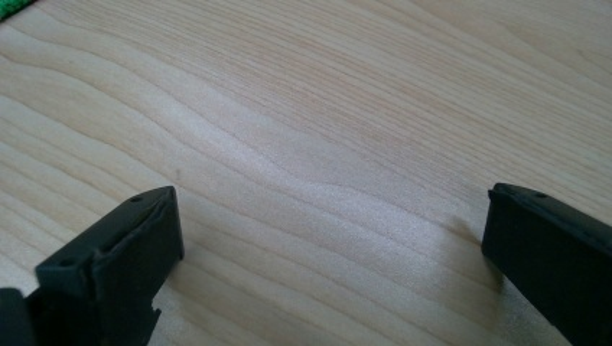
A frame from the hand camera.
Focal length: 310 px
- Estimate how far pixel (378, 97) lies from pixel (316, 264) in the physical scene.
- Roughly 7 centimetres.
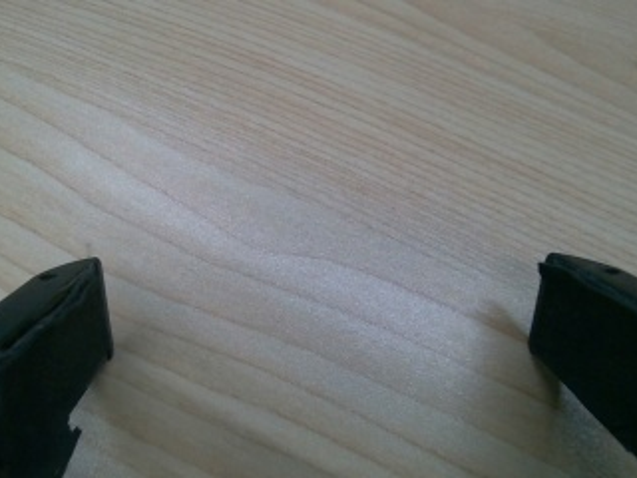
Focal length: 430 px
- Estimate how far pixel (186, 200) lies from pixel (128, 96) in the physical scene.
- Roughly 4 centimetres.
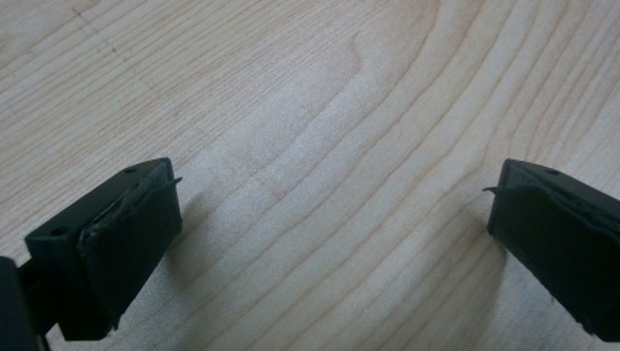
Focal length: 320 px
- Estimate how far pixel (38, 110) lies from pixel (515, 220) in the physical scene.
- Roughly 16 centimetres.
